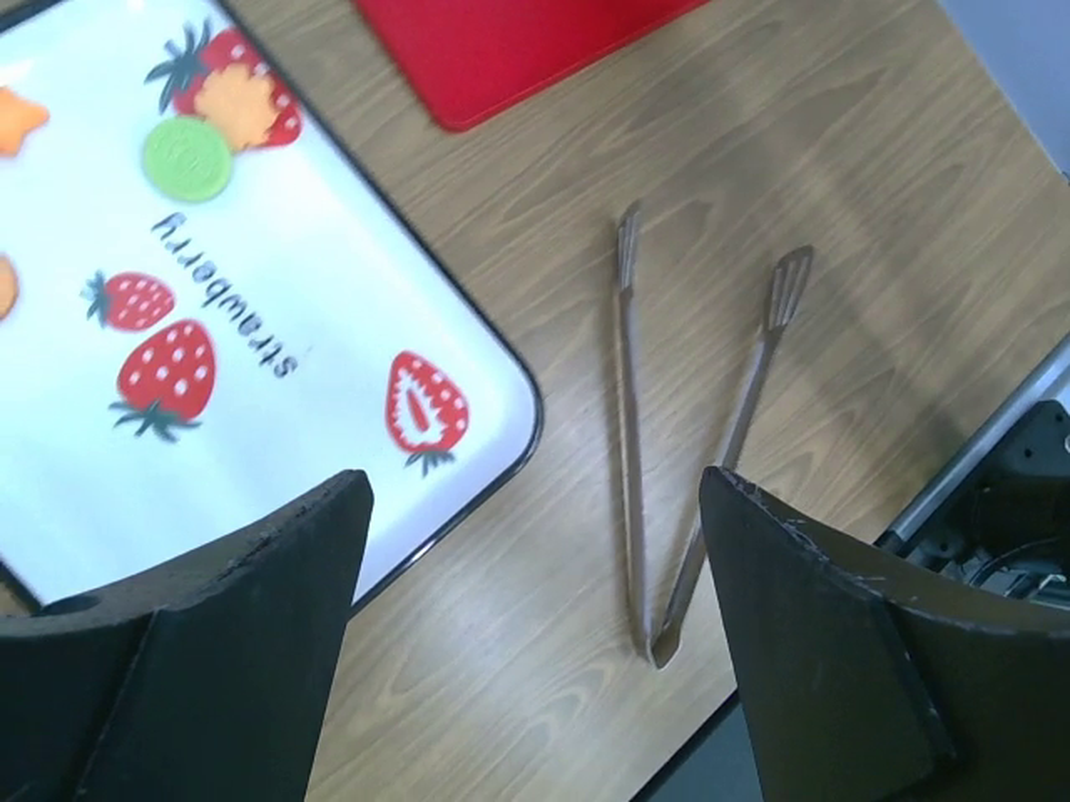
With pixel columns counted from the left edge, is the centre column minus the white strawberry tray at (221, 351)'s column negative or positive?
positive

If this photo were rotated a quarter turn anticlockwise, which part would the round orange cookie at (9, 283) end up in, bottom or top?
bottom

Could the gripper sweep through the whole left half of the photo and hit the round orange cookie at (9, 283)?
yes

